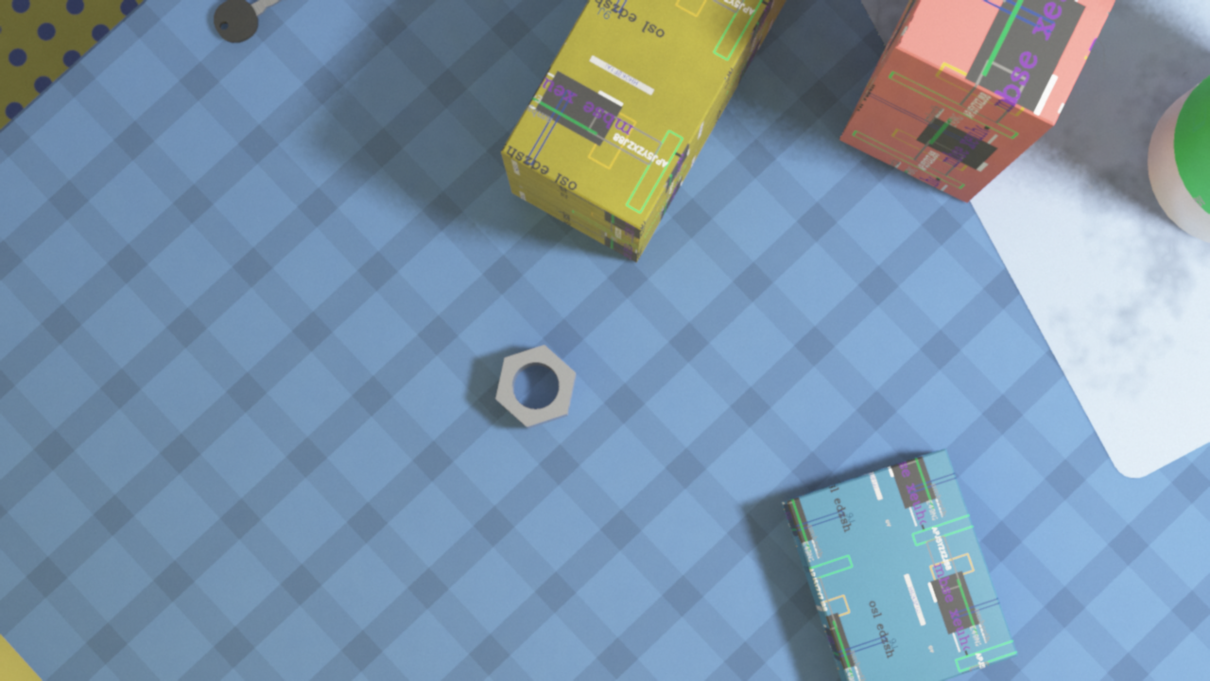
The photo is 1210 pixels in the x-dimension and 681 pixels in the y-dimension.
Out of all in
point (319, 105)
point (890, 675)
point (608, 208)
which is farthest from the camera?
point (319, 105)

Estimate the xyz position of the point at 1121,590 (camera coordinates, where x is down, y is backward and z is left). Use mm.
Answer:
(111, -850, -230)

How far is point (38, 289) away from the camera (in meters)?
0.863

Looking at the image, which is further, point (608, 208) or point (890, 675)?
point (890, 675)

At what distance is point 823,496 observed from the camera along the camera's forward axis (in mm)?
827

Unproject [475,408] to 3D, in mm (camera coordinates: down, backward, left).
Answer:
(30, -858, 58)

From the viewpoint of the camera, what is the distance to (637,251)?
0.828 metres

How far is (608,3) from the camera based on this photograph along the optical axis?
778 mm

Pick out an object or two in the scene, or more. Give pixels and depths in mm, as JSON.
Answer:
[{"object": "key", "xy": [240, 18], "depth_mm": 872}, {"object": "box", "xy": [900, 574], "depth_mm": 823}]

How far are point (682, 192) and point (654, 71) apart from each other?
0.339ft

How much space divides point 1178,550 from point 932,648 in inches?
4.94

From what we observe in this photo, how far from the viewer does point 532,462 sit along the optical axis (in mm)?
856

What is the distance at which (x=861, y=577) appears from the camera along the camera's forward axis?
82.3 centimetres

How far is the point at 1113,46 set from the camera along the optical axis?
874 millimetres

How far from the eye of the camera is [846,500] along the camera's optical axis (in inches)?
32.53

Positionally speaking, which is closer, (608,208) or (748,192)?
(608,208)

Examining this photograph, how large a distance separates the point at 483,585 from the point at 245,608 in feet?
0.348

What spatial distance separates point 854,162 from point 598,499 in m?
0.192
